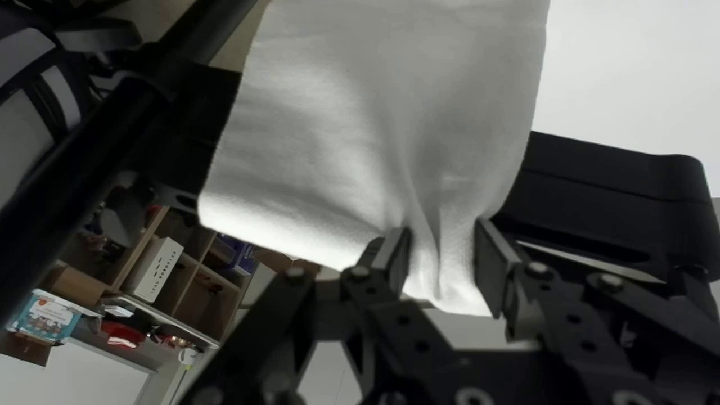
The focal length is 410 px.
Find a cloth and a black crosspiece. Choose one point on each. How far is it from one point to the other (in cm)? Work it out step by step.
Cloth: at (360, 112), depth ≈ 17.8 cm
Black crosspiece: at (619, 191), depth ≈ 17.2 cm
Gap across the image ≈ 11.3 cm
Depth gap = 17.8 - 17.2 = 0.6 cm
Straight-line distance = sqrt(gap across the image^2 + depth gap^2) = sqrt(11.3^2 + 0.6^2) = 11.3 cm
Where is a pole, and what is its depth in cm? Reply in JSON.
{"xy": [95, 133], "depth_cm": 19.6}
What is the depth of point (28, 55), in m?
1.263
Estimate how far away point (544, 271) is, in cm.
12.8
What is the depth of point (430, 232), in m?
0.157
